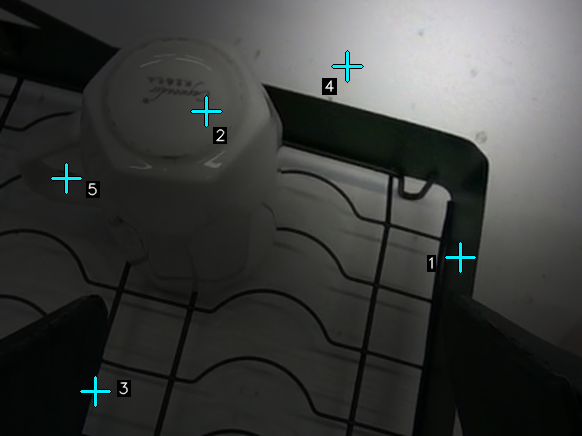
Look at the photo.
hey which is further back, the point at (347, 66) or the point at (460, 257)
the point at (347, 66)
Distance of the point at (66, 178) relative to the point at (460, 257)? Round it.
0.20 m
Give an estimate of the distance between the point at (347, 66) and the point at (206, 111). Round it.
0.20 m
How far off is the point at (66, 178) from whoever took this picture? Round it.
0.28 m
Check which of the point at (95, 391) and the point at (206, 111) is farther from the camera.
the point at (95, 391)
